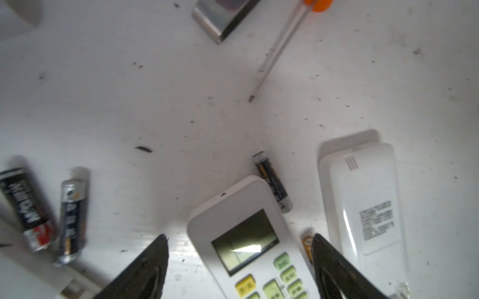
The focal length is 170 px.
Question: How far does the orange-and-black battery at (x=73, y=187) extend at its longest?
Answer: My estimate is 44 mm.

